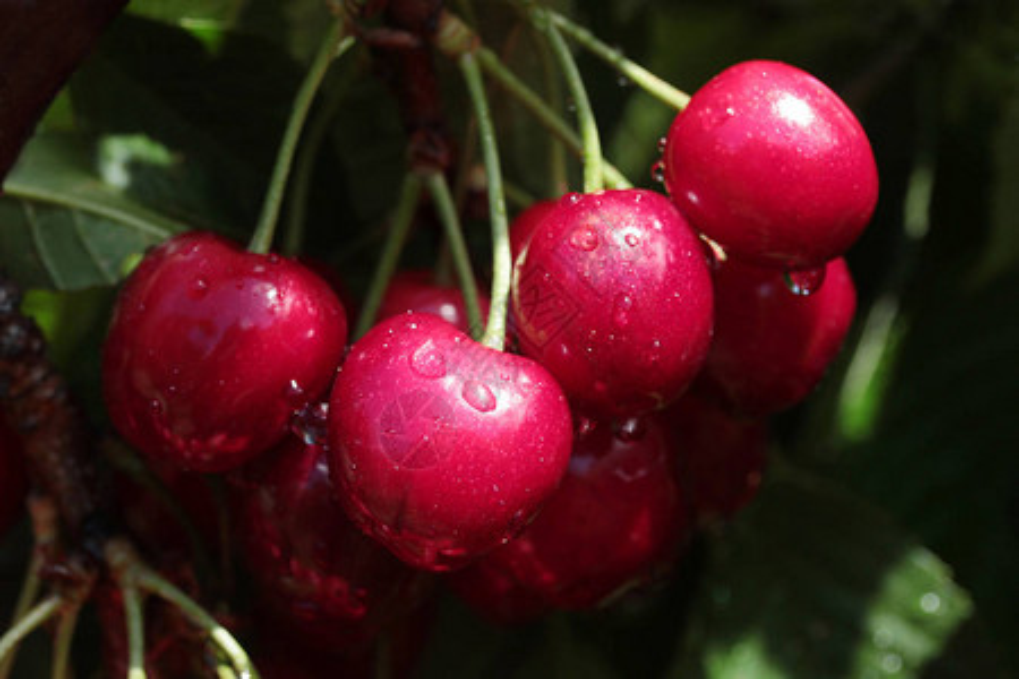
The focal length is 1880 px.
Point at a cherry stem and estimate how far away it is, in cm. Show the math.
Location: (494, 204)
Edges: (472, 53), (501, 349)
Size in pixels = √((501 − 472)² + (349 − 53)²) = 297 px
Physical size ≈ 3.0 cm
Distance from the camera = focal length × physical size ÷ size in pixels = 1880 × 3.0 ÷ 297 = 19.0 cm
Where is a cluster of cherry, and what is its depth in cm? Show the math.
Location: (510, 422)
Edges: (170, 476), (870, 211)
Size in pixels = √((870 − 170)² + (476 − 211)²) = 748 px
Physical size ≈ 7.5 cm
Distance from the camera = focal length × physical size ÷ size in pixels = 1880 × 7.5 ÷ 748 = 18.9 cm
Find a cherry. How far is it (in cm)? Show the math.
Location: (442, 440)
Edges: (361, 340), (517, 530)
Size in pixels = √((517 − 361)² + (530 − 340)²) = 246 px
Physical size ≈ 2.3 cm
Distance from the camera = focal length × physical size ÷ size in pixels = 1880 × 2.3 ÷ 246 = 17.6 cm
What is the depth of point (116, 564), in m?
0.210
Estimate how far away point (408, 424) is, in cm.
17.6
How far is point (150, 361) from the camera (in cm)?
18.7
